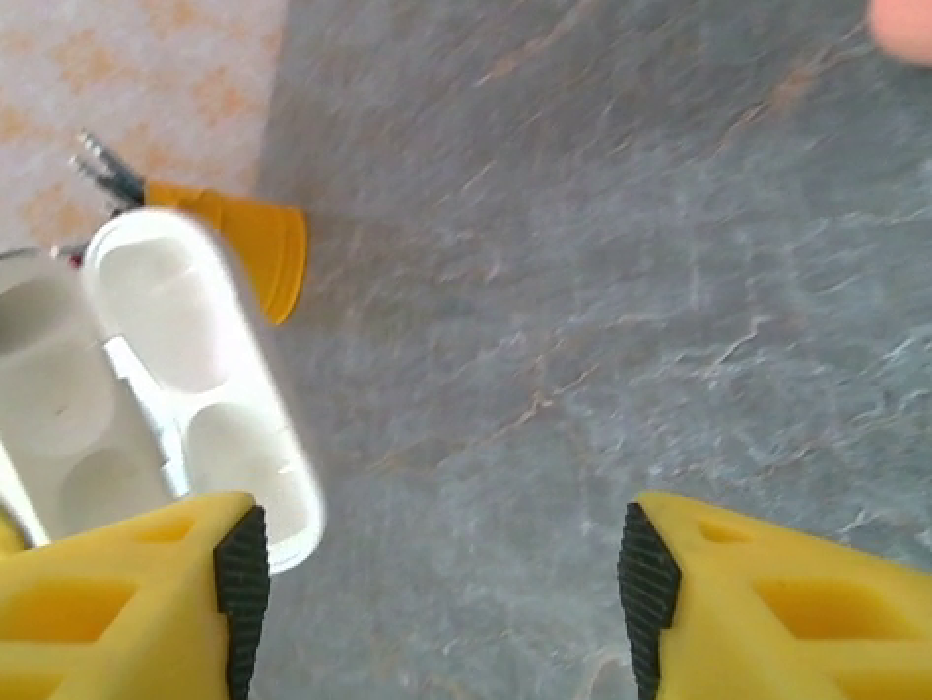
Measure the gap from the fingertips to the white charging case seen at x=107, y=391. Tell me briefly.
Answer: About 0.058 m from the white charging case.
